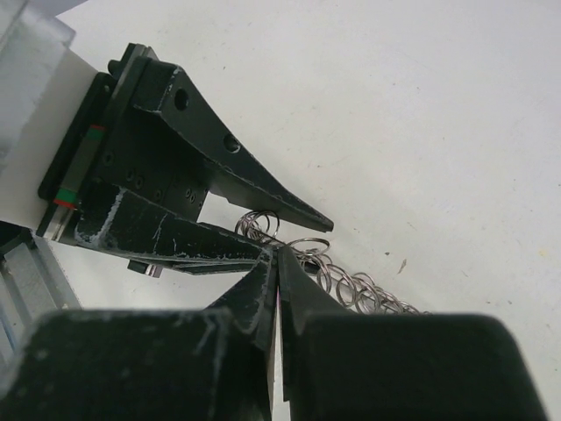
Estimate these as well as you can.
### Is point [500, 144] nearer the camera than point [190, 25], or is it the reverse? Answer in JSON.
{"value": "point [500, 144]"}

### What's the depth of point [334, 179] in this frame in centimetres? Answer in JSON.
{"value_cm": 33.9}

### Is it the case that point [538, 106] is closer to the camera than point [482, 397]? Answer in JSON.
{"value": false}

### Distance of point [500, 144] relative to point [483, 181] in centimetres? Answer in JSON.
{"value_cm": 5.2}

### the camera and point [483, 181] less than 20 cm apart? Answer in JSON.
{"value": false}

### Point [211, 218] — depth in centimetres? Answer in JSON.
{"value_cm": 32.8}

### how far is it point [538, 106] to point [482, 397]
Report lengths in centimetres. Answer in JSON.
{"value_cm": 44.1}

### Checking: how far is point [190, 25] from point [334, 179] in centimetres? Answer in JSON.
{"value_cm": 32.8}

